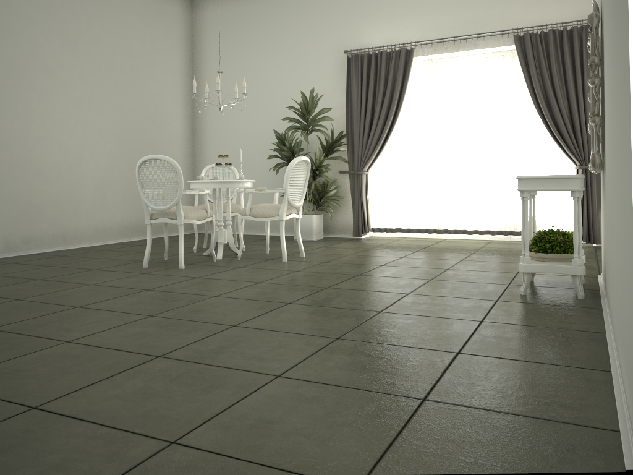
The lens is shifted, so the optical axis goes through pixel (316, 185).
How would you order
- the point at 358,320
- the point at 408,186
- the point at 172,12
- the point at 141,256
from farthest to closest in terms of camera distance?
the point at 172,12 → the point at 408,186 → the point at 141,256 → the point at 358,320

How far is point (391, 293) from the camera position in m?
3.79

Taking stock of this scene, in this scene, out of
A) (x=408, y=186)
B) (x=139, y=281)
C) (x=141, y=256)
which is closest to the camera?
(x=139, y=281)

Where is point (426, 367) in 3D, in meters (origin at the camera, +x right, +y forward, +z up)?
(0.45, 2.25, -0.75)

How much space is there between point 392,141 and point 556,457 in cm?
623

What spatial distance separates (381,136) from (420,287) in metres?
3.66

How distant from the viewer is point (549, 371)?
2.18 m

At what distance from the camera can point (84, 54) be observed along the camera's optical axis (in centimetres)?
718

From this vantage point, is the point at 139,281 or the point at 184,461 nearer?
the point at 184,461

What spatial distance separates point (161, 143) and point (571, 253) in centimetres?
639

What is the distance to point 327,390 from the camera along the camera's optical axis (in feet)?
6.59

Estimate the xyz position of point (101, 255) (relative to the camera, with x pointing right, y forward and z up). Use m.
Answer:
(-2.46, 6.22, -0.79)

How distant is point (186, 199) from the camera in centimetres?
899

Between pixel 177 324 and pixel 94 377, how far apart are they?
0.84 metres

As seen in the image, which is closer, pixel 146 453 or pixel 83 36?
pixel 146 453

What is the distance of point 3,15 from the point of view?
6.18 m

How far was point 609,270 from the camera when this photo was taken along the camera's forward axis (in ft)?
9.71

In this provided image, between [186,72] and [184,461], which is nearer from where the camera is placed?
[184,461]

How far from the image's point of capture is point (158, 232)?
8.38 metres

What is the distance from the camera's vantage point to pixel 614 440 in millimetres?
1588

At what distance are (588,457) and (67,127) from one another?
6853 mm

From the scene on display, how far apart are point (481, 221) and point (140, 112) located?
5082 millimetres

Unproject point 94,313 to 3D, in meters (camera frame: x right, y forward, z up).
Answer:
(-1.34, 3.29, -0.77)
